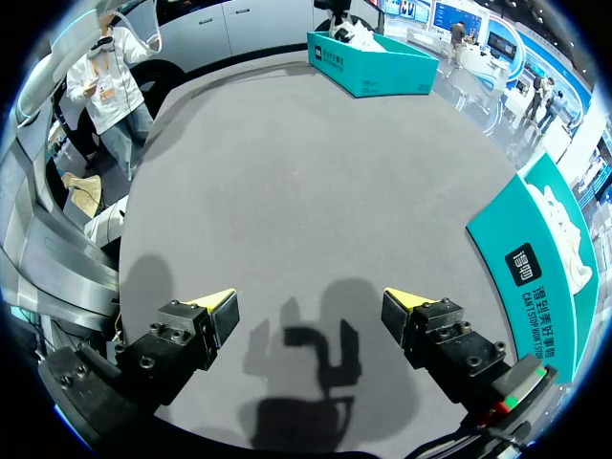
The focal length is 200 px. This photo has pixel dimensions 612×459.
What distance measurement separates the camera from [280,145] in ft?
1.198

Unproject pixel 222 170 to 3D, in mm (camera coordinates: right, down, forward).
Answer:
(-162, -91, 343)

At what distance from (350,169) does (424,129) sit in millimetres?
245

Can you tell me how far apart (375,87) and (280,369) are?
0.620 meters

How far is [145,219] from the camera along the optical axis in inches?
11.78

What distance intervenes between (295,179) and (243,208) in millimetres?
96

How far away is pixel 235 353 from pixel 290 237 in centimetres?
17.2

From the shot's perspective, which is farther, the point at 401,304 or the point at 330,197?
the point at 330,197

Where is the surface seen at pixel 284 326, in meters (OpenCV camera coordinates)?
(-0.030, 0.126, 0.216)

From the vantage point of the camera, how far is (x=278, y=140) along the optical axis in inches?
14.74

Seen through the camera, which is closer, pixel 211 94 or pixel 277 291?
pixel 277 291

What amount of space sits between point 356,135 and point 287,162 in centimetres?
15.2

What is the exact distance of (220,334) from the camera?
85mm

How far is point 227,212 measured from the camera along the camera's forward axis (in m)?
0.297

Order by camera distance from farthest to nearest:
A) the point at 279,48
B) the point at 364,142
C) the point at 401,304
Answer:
the point at 279,48, the point at 364,142, the point at 401,304

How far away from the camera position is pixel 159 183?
34.2cm

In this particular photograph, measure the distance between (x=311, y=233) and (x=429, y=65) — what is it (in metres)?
0.604

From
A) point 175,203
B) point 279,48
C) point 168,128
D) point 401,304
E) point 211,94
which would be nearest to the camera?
point 401,304

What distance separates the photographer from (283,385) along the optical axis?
0.177m

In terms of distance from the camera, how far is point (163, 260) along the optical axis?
25.9 cm

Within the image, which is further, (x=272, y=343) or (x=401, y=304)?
(x=272, y=343)

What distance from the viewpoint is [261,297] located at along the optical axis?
23.4 centimetres

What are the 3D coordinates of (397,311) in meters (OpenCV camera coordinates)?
(0.044, 0.047, 0.089)
